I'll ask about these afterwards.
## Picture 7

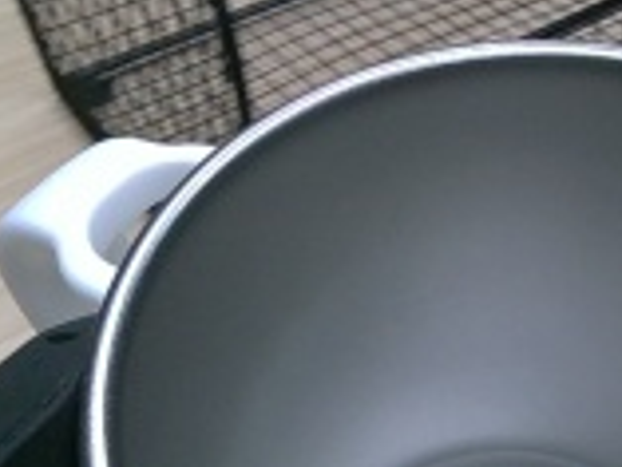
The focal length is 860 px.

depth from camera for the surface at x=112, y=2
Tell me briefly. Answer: Close to 45.7 cm.
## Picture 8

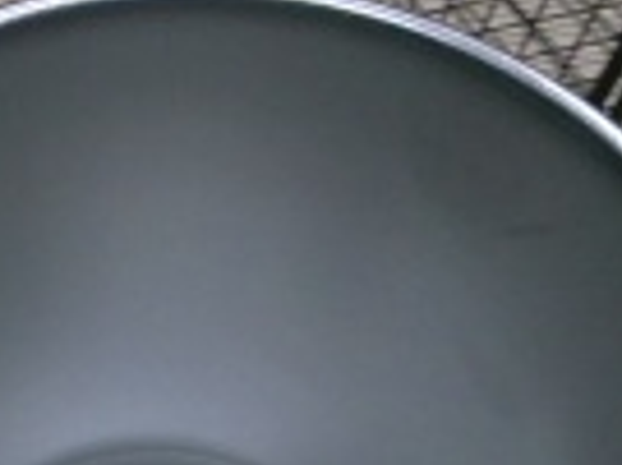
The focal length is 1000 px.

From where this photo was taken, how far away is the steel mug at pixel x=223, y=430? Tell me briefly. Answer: It's roughly 11.4 cm from the lens.
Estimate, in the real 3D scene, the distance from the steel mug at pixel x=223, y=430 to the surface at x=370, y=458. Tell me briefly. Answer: Around 1.7 cm, point to point.
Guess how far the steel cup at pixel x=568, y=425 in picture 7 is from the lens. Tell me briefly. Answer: 11.0 cm or so.
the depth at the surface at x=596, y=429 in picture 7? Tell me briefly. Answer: Somewhere near 10.8 cm.
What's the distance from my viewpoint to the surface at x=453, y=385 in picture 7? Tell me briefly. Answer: Depth: 10.9 cm.
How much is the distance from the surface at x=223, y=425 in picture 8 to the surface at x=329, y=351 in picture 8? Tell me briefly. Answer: 1.6 cm or so.
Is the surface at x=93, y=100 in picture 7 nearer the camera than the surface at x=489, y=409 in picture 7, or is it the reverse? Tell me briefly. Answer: The surface at x=489, y=409 in picture 7.
